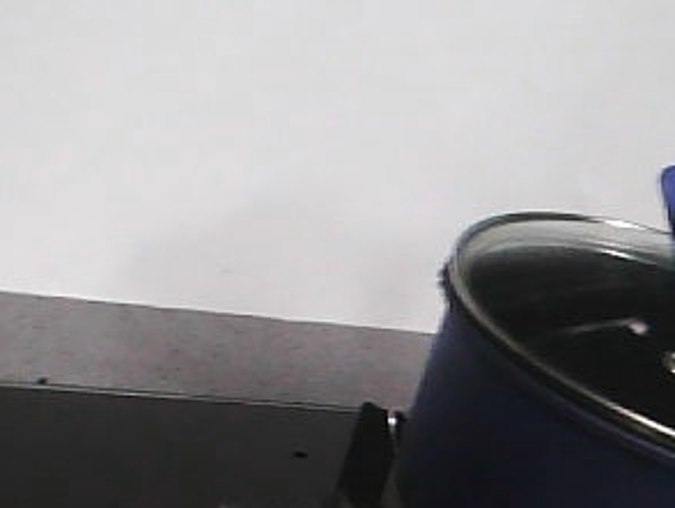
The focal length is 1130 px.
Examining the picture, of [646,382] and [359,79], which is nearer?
[646,382]

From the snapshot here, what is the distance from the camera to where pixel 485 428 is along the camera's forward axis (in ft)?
1.134

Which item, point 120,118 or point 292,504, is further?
point 120,118

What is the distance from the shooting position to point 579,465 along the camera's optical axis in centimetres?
32.0

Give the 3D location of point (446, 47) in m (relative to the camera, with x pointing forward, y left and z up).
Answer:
(0.594, -0.057, 0.108)

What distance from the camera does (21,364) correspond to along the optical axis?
0.533m

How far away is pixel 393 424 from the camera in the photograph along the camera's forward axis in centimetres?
44.8

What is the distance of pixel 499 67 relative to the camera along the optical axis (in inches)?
23.92

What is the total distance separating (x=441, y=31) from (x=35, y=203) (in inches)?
8.91

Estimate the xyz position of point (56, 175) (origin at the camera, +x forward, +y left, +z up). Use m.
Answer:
(0.564, 0.141, 0.039)

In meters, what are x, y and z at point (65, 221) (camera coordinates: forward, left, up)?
(0.578, 0.140, 0.017)

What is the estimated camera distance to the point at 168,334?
59.6 centimetres

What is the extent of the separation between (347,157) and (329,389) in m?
0.124

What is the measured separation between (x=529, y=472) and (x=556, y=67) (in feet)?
1.096

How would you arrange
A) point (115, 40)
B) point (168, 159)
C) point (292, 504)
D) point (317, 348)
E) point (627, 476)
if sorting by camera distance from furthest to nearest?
point (317, 348) > point (168, 159) > point (115, 40) > point (292, 504) > point (627, 476)

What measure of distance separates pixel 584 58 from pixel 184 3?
0.221 meters

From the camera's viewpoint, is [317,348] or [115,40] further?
[317,348]

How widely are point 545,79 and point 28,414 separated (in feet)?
1.058

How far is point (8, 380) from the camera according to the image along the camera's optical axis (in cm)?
51.8

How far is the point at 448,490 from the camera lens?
0.364 metres

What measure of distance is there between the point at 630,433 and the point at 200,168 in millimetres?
328

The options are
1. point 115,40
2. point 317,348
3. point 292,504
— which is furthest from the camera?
point 317,348

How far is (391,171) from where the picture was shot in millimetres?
617
